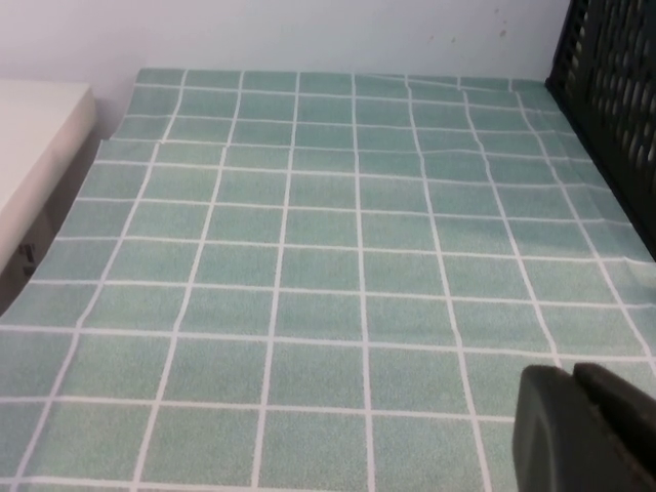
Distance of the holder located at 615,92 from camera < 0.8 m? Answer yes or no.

yes

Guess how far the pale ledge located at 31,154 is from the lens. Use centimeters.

It's 44.4 cm away.

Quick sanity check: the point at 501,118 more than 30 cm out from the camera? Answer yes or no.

yes

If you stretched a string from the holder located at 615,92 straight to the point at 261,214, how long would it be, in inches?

I'd say 11.0 in.

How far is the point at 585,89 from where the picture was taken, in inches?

Its depth is about 20.4 in.

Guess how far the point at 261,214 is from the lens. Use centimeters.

I'd say 41.4 cm.

